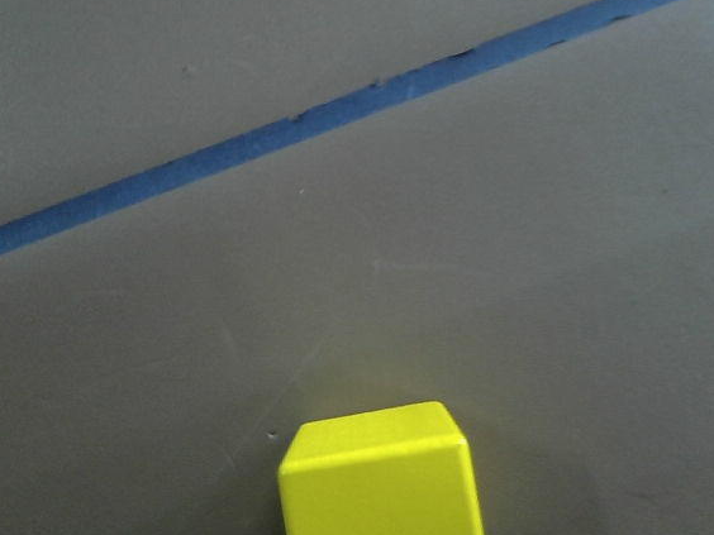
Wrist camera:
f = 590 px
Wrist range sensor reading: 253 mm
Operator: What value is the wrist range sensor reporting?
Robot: 253 mm
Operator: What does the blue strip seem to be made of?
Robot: Adhesive tape, it seems
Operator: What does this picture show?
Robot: A bright yellow object with bevelled edges is partly in view at the bottom, against a plain grey surface crossed by a diagonal blue strip.
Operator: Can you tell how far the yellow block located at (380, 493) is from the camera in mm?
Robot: 150 millimetres
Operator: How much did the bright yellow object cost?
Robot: Can't tell from the photo
